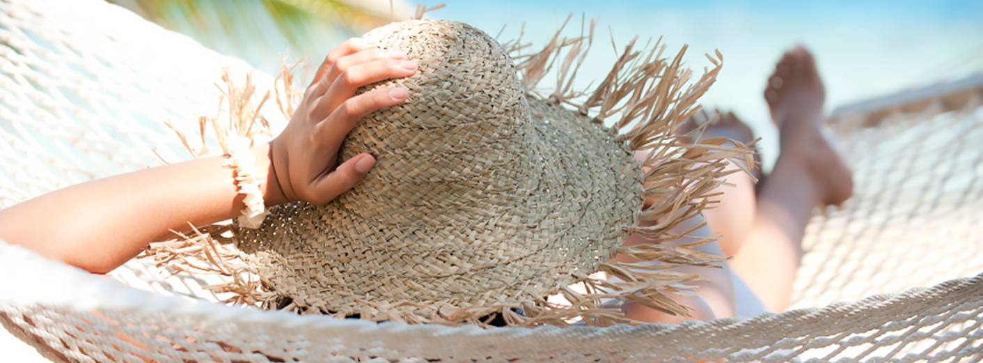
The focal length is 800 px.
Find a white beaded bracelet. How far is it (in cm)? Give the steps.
Location: (247, 181)
Opposite edges: (236, 135), (257, 227)
Size in the image = √((257 - 236)² + (227 - 135)²) = 94 px
Actual size ≈ 7.4 cm
Distance from the camera = focal length · actual size / size in the image = 800 · 7.4 / 94 = 63.0 cm
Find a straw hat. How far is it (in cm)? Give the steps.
Location: (486, 197)
Opposite edges: (239, 256), (718, 157)
Size in the image = √((718 - 239)² + (256 - 157)²) = 489 px
Actual size ≈ 36.6 cm
Distance from the camera = focal length · actual size / size in the image = 800 · 36.6 / 489 = 59.9 cm
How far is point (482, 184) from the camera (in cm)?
59.7
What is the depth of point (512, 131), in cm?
59.3
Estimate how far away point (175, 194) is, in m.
0.617
